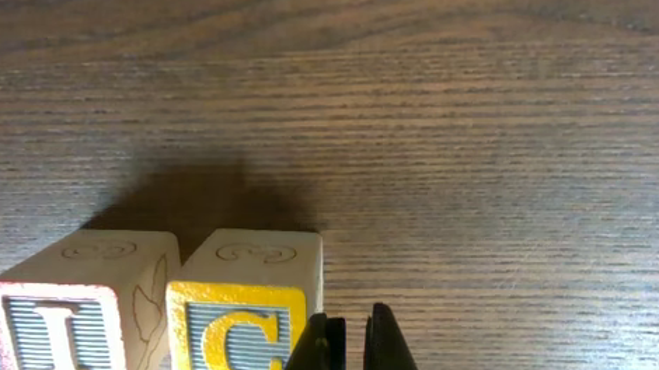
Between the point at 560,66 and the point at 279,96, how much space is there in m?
0.066

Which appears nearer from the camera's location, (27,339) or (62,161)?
(27,339)

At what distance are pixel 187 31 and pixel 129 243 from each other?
0.181ft

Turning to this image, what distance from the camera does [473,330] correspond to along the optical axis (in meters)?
0.123

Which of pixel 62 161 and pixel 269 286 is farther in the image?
pixel 62 161

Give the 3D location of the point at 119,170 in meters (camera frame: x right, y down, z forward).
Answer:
(-0.056, -0.004, 0.122)

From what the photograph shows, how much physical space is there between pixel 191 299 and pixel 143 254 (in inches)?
0.83

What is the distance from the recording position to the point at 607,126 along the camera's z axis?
0.105 meters

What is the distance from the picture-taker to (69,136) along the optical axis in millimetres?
121

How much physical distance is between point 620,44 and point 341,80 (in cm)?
6.4

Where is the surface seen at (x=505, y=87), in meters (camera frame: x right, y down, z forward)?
(0.041, -0.023, 0.106)

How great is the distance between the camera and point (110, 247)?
0.115 m

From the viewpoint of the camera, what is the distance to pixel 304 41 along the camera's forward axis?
10.8 centimetres

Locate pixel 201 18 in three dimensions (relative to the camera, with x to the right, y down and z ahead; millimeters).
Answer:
(-31, -40, 109)

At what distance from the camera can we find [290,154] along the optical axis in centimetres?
11.5

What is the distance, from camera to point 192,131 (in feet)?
0.382

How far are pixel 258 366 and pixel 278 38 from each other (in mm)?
75

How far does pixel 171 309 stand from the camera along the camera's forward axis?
3.94 inches

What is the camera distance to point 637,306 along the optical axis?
0.381 feet
